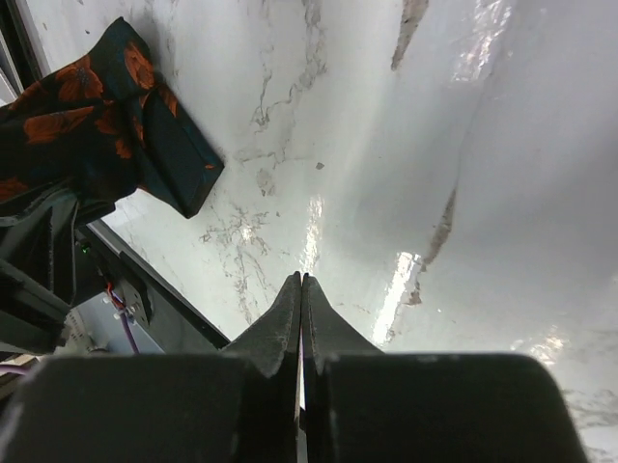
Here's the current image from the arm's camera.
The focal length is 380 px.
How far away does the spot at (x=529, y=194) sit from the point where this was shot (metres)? It's about 0.101m away.
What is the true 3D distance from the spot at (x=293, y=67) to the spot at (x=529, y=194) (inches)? Approximately 3.5in.
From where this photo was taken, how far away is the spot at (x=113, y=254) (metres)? 0.410m, roughly.
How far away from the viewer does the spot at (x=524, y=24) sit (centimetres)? Approximately 8.5cm.
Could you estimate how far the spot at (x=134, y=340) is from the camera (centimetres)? It's 51.0cm away.
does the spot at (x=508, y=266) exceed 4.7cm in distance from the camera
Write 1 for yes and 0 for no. 1
